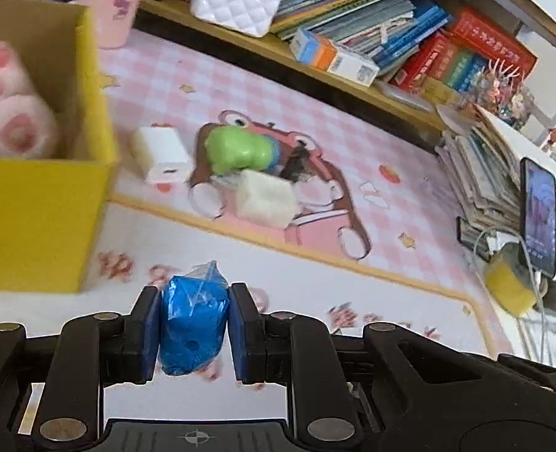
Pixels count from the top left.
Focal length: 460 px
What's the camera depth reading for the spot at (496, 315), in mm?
525

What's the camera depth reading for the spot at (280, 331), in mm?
101

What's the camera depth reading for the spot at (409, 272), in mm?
496

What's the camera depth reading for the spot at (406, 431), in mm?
63

